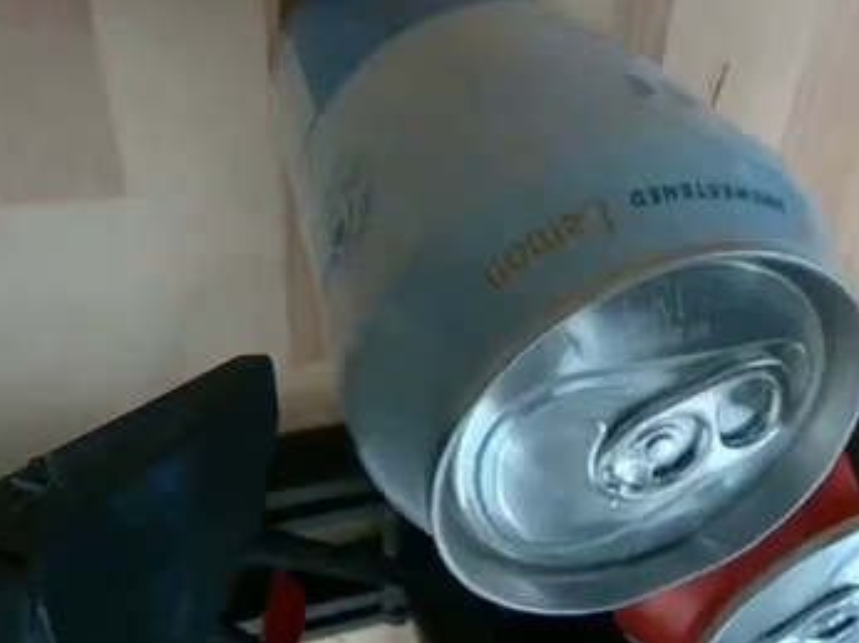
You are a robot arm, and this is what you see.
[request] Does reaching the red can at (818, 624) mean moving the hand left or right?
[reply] right
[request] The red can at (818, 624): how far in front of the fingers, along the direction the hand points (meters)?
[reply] 0.018 meters
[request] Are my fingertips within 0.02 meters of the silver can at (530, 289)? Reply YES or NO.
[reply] NO
